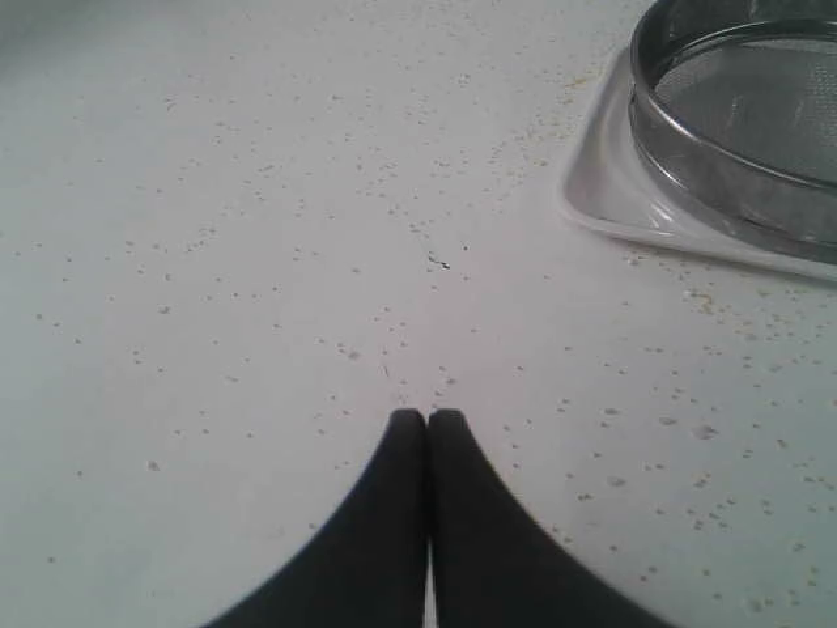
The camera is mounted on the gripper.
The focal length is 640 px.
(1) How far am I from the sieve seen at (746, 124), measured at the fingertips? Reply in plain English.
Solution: The gap is 31.6 cm.
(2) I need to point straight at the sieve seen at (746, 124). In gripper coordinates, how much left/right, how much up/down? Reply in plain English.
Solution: Shift 17.7 cm right and 2.9 cm up.
